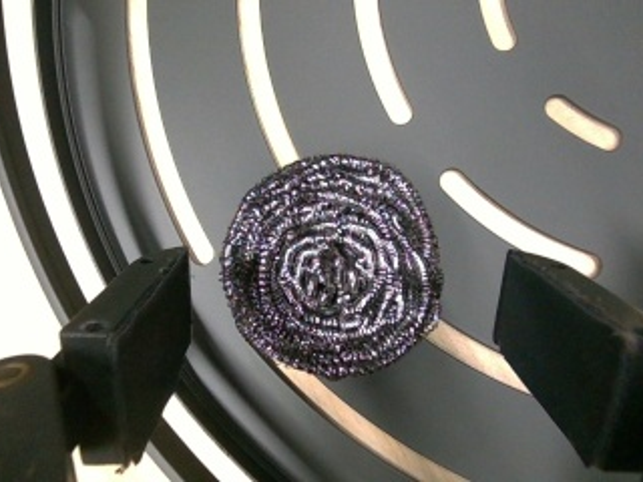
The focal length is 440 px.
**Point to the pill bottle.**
not in view

**Is the separation between the spot at pixel (555, 133) and the camera under 0.3 metres? Yes or no?**
yes

**What's the camera depth reading for the spot at pixel (213, 129)? Roughly is fine.**
0.15 metres

**For this image, determine the depth of the black tray near (577, 121). Roughly is fine.**
0.14 metres

